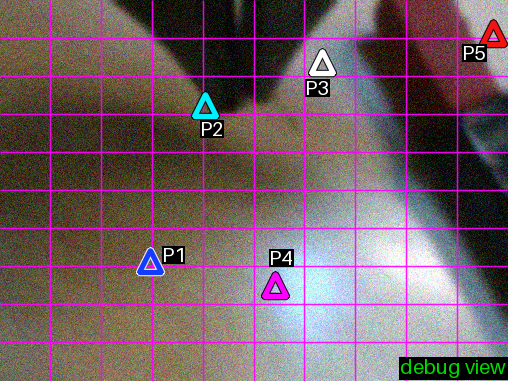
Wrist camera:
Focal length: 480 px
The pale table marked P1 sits 15.2 cm from the camera.
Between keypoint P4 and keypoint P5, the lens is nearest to keypoint P4.
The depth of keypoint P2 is 17.0 cm.
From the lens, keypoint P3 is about 17.7 cm away.
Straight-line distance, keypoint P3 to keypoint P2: 4.6 cm.
